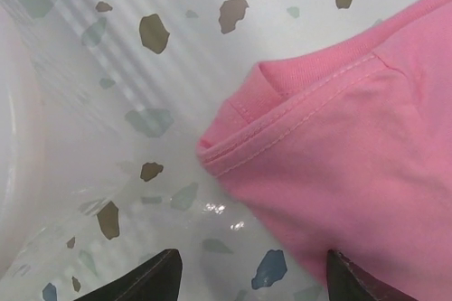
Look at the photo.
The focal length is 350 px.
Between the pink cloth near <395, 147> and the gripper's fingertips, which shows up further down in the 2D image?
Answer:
The gripper's fingertips are further down in the 2D image.
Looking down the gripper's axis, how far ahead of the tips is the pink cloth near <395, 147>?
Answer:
Roughly 0.03 meters ahead of the tips.
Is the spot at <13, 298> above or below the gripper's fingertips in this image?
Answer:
In the image, the spot at <13, 298> is below the gripper's fingertips.
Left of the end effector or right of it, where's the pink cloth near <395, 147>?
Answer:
Right, judging by the image.
